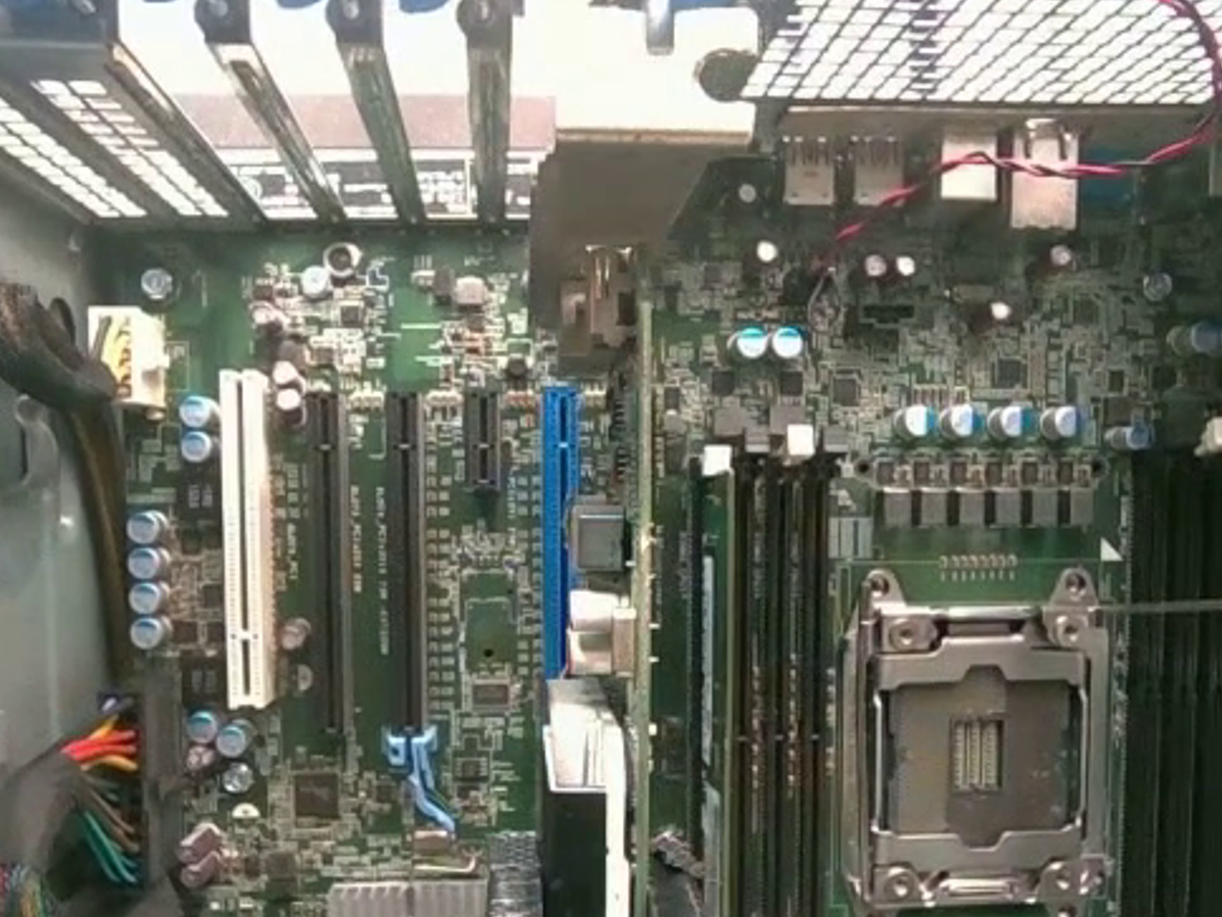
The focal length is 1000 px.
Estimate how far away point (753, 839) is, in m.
0.272
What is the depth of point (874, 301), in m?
0.266
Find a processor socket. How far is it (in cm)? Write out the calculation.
Pixel: (975, 706)
Opposite edges: (972, 606), (975, 906)
Size in the image = √((975 − 972)² + (906 − 606)²) = 300 px
Real size ≈ 8.4 cm
Depth = focal length × real size ÷ size in the image = 1000 × 8.4 ÷ 300 = 28.0 cm
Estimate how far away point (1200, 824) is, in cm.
27.8
